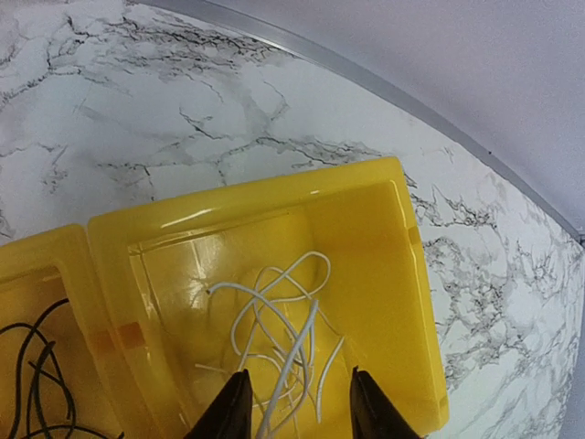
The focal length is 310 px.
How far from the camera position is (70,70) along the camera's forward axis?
0.437 feet

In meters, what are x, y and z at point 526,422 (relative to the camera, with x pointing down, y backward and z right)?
(0.313, -0.330, 0.364)

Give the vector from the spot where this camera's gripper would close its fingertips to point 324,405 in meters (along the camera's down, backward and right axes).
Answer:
(0.066, -0.088, 0.017)

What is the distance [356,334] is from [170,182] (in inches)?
5.30

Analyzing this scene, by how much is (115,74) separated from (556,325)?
2.177 feet

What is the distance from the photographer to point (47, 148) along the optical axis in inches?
4.98

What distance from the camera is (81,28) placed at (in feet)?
0.445

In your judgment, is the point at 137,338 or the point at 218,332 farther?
the point at 218,332

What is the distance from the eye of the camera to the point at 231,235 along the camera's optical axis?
0.166m

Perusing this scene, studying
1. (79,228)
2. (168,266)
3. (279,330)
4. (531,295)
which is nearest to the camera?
(79,228)

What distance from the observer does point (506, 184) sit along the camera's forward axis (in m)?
0.322

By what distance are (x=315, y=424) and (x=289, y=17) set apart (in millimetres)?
297

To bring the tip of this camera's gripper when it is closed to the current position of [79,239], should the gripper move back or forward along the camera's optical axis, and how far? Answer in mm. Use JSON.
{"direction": "back", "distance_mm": 22}

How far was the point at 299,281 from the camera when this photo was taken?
7.15 inches

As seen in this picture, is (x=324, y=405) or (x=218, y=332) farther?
(x=324, y=405)

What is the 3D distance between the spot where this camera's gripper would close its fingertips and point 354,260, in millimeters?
75

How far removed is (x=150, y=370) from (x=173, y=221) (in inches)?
1.73

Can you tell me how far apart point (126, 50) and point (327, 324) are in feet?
0.700

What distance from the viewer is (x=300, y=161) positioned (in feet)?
0.637

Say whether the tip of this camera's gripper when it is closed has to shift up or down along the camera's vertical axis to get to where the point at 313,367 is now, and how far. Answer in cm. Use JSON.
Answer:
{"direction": "down", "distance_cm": 3.5}

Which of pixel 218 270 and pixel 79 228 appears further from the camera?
pixel 218 270

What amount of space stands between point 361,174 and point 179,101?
0.386 feet

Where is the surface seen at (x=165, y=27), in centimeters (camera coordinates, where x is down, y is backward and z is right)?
(-13.0, -16.1, -8.7)

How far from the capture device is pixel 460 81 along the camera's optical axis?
0.236 meters

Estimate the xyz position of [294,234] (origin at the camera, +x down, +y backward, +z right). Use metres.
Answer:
(0.005, -0.183, -0.002)

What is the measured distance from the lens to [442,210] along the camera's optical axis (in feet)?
0.829

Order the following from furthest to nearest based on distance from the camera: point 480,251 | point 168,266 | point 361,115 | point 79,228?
point 480,251
point 361,115
point 168,266
point 79,228
